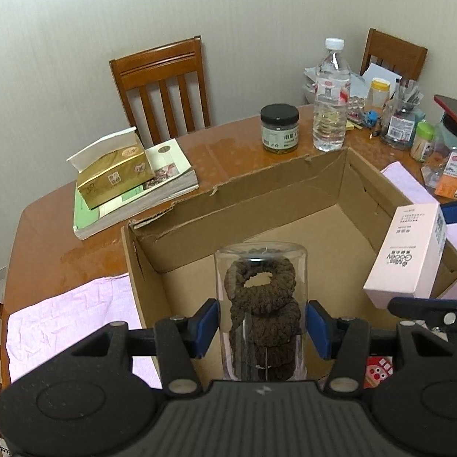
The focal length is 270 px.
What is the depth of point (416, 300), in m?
0.139
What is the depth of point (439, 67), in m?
0.841
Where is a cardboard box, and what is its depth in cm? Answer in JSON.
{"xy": [404, 269], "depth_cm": 15.5}
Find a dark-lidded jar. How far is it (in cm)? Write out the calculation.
Location: (279, 120)
Edges: (261, 128), (298, 128)
Size in the image = 298 − 261 = 37 px
Actual size ≈ 6.7 cm
Depth = focal length × actual size ÷ size in the image = 270 × 6.7 ÷ 37 = 48.9 cm
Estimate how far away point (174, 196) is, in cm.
43.6
